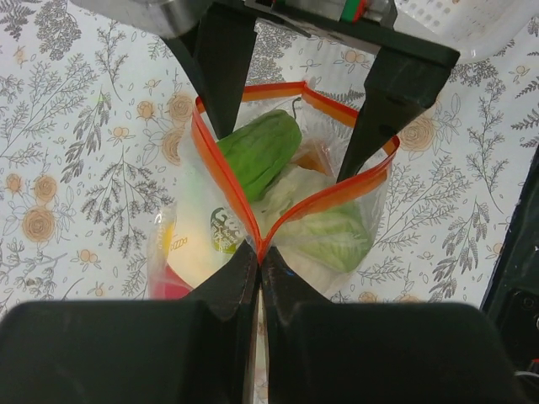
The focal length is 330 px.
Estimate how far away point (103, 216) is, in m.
0.356
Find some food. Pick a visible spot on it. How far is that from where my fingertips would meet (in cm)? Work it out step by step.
Where the fingertips would meet: at (259, 245), depth ≈ 14.9 cm
Food: at (263, 146), depth ≈ 21.3 cm
Forward = object depth - fingertip depth = 21.3 - 14.9 = 6.4 cm
Right of the fingertips ≈ 0.2 cm
Down from the fingertips ≈ -5.5 cm
Distance = √(forward² + right² + down²) = √(6.4² + 0.2² + (-5.5)²) = 8.4 cm
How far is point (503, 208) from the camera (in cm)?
31.4
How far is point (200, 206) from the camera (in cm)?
16.4
